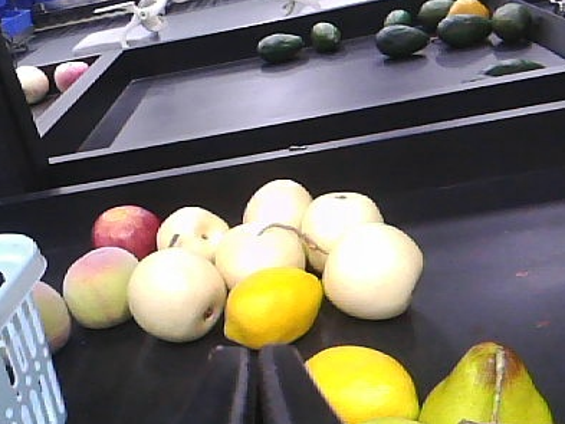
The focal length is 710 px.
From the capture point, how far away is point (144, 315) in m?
0.603

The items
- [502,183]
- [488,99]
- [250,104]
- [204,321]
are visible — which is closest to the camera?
[204,321]

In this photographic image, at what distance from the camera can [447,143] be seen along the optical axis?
79.3cm

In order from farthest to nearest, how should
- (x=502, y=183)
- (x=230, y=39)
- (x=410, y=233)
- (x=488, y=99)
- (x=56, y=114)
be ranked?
(x=230, y=39)
(x=56, y=114)
(x=488, y=99)
(x=502, y=183)
(x=410, y=233)

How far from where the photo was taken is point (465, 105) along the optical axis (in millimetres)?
885

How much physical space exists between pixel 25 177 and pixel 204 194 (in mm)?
233

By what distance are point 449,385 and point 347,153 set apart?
0.416 m

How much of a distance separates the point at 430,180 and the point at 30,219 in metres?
0.474

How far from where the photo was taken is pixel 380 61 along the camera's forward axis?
1349 millimetres

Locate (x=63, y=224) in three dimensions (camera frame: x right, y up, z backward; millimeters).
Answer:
(-265, -16, -849)

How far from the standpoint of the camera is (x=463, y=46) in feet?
4.349

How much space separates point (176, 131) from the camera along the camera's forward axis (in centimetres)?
118.7

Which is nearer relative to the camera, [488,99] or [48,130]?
[488,99]

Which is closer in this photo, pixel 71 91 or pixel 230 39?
pixel 71 91

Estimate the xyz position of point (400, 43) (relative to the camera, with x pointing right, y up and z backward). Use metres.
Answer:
(0.214, 0.308, -1.318)

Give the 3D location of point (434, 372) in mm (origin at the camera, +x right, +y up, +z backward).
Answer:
(112, -119, -529)

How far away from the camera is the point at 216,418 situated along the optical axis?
90mm

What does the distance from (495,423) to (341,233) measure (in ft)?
0.894

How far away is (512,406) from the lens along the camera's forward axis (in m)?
0.400

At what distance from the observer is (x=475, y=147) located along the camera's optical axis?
31.29 inches

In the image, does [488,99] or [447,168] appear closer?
[447,168]

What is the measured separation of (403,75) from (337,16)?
36.9 centimetres

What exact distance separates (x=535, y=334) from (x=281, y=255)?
21.7 cm
